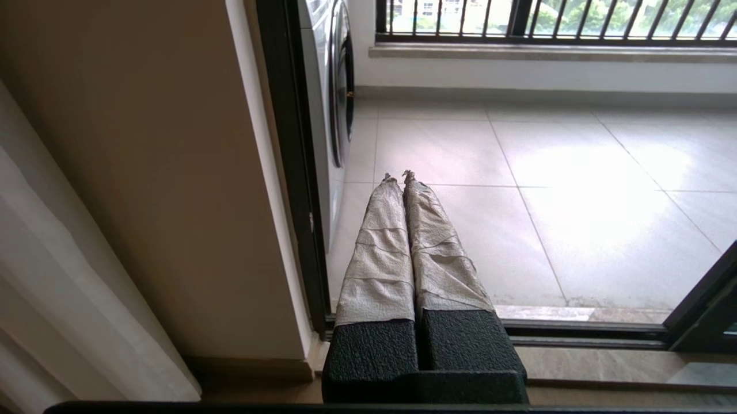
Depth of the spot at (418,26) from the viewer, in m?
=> 2.45
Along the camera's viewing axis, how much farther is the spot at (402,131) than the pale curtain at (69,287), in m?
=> 1.58
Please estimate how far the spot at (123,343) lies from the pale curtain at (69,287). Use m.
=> 0.18
